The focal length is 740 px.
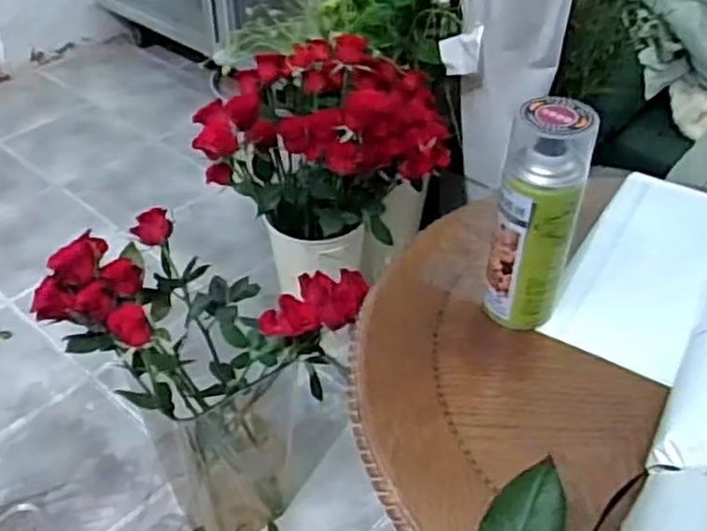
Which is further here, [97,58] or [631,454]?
[97,58]

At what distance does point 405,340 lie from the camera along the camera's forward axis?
0.668m

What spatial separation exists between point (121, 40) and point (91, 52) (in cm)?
11.6

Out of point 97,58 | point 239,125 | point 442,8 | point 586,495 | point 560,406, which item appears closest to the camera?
point 586,495

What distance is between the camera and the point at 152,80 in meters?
2.275

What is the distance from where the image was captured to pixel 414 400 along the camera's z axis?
618mm

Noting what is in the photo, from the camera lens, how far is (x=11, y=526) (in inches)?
42.61

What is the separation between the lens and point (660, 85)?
136.6 centimetres

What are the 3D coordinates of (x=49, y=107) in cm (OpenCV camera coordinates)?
(-90.0, -46.8, 218.9)

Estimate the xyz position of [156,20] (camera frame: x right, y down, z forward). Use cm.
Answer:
(-64.4, -79.9, 242.9)

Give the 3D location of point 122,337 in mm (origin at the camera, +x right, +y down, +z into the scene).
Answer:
(-245, 76, 775)

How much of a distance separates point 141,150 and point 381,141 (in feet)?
3.602

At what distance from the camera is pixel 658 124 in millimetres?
1391

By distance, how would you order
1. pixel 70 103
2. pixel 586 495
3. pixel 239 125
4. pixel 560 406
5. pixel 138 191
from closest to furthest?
pixel 586 495 → pixel 560 406 → pixel 239 125 → pixel 138 191 → pixel 70 103

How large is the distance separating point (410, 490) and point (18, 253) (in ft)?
4.526

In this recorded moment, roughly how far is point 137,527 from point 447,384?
74.8 centimetres

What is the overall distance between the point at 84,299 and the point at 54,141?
1.352 meters

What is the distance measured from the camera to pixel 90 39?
98.88 inches

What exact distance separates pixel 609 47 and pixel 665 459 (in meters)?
0.869

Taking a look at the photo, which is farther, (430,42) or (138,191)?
(138,191)

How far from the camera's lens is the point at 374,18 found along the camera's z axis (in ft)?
4.461

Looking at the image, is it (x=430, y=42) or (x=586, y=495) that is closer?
(x=586, y=495)

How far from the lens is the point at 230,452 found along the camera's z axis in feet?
3.634
